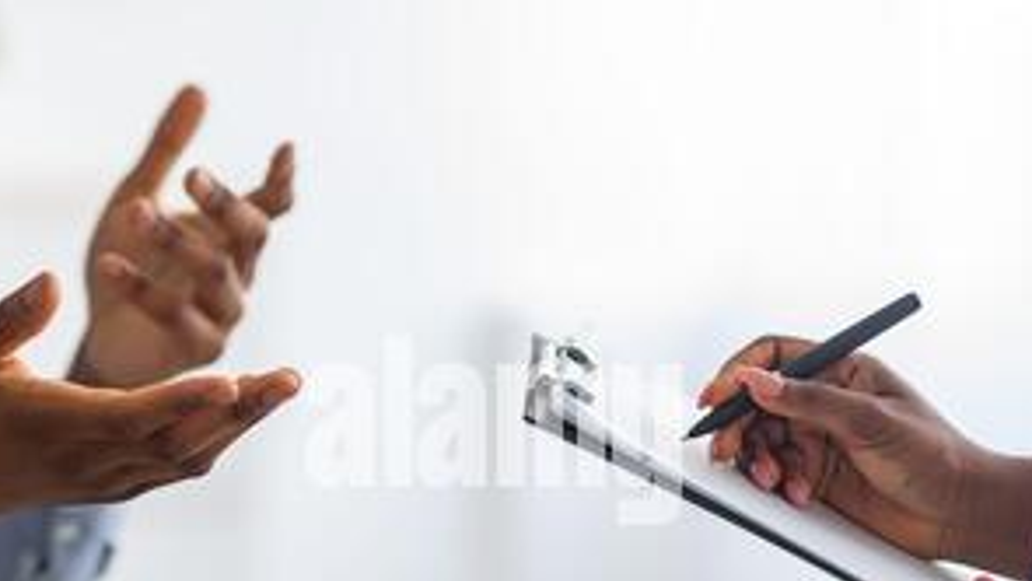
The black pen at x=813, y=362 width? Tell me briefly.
0.01 m wide.
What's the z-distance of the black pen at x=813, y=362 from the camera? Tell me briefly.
1.31 m.
